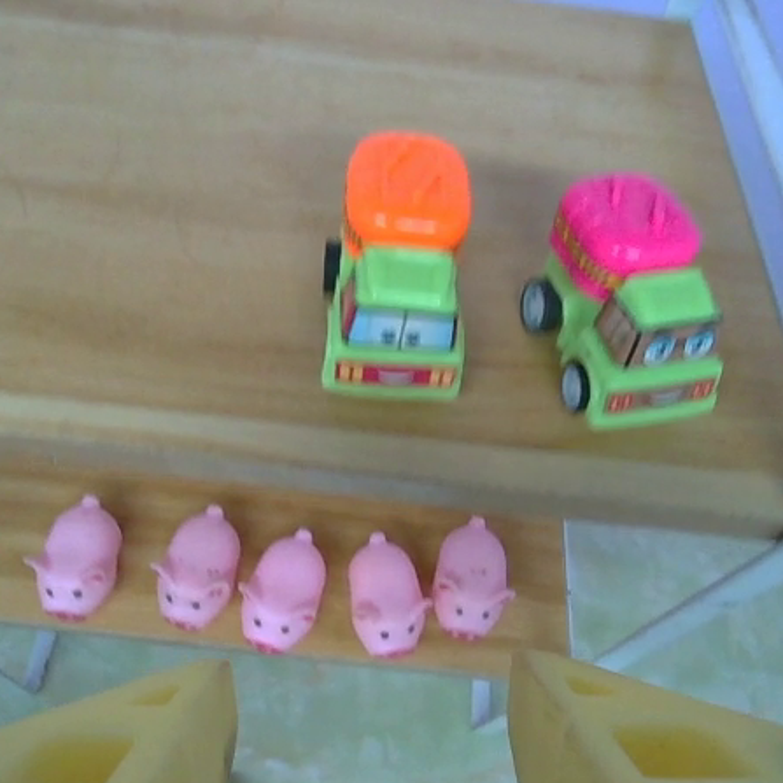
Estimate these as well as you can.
Which way is the pink-topped car at x=627, y=298 from the gripper, left or right?
Answer: right
depth of the orange-topped car at x=400, y=263
Report lengths in cm. Just the number.
Answer: 13.2
Which way, and how far, should the hand shift sideways to be centered on the orange-topped car at x=400, y=263? Report lengths in cm. Just the number. Use signs: + is right.
Answer: +0.6
How far ahead, along the approach direction, is the pink-topped car at x=627, y=298 from the gripper fingers? Report lengths in cm. Just the number.
Answer: 6.4
Give the up/down error between the gripper's forward axis and the pink-topped car at x=627, y=298, measured in the wrist camera view. Report lengths in cm. Just the number. Use signs: + is down.
Answer: -3.8
